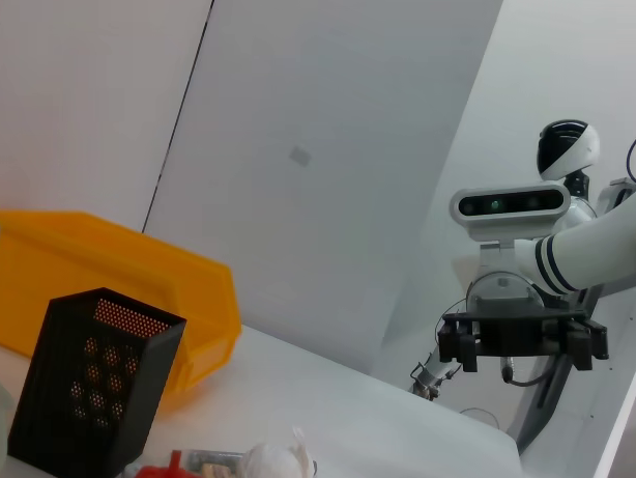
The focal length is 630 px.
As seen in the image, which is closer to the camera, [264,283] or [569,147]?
[264,283]

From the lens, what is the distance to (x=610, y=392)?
6.339 ft

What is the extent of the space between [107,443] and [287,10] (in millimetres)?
691

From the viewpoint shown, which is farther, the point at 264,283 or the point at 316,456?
the point at 264,283

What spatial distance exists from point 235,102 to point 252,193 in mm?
137

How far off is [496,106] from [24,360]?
7.414ft

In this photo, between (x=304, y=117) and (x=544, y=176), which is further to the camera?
(x=544, y=176)

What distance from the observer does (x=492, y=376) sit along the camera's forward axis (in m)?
2.486

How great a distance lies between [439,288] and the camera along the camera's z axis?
2541 millimetres

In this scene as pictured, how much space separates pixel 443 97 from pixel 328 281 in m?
0.307

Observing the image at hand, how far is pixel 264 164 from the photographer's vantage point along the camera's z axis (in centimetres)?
93.3

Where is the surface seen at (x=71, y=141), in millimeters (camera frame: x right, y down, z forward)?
(-280, -111, 721)

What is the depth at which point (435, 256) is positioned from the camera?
99.87 inches

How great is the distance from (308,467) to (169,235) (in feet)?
1.877

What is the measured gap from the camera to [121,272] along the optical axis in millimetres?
538

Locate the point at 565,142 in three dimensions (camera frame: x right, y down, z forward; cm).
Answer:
(79.0, -30.9, 204.6)

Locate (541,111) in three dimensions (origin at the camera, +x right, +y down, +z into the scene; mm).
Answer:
(867, -496, 2483)

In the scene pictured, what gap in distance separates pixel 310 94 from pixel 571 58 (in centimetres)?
188.9

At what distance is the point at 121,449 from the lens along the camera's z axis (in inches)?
16.88

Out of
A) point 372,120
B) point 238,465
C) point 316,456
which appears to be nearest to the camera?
point 238,465

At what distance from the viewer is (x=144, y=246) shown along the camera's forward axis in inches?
26.18

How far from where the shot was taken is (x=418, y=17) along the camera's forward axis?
2.904 ft

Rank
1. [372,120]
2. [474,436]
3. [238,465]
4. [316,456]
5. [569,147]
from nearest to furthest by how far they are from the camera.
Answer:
[238,465], [316,456], [474,436], [372,120], [569,147]
